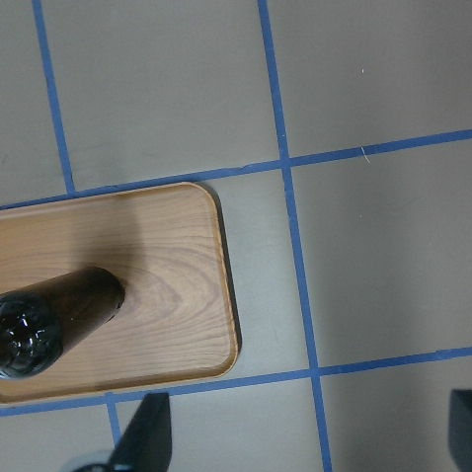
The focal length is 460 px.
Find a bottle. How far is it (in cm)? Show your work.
Pixel: (19, 333)
Edges: (22, 288), (46, 368)
Apparent size = sqrt((46 - 22)^2 + (368 - 288)^2) = 84 px
True size: about 6.9 cm
Depth = focal length * true size / apparent size = 460 * 6.9 / 84 = 37.8 cm
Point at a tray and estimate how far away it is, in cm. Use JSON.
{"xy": [153, 236], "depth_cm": 51.5}
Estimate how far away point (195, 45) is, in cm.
49.4
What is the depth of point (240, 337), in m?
0.52
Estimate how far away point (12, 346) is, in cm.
34.3
